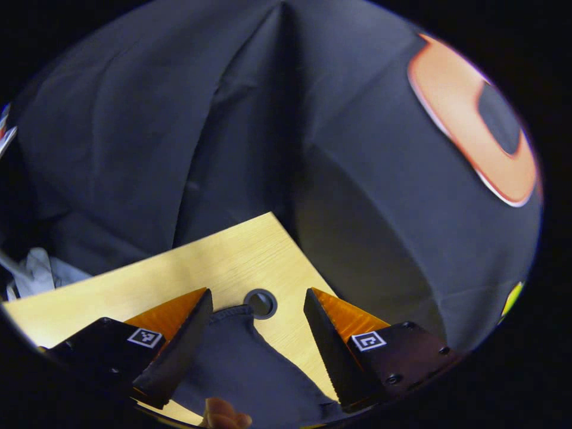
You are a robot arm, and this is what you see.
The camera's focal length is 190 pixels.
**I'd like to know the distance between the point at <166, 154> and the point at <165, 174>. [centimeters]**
In the real scene, the point at <166, 154> and the point at <165, 174> are separated by 6.4 centimeters, point to point.

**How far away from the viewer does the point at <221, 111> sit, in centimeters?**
The point at <221, 111> lies at roughly 33.4 centimeters from the camera.

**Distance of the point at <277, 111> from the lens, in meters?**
The camera sees the point at <277, 111> at a depth of 0.307 meters.

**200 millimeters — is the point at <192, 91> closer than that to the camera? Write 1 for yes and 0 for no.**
0

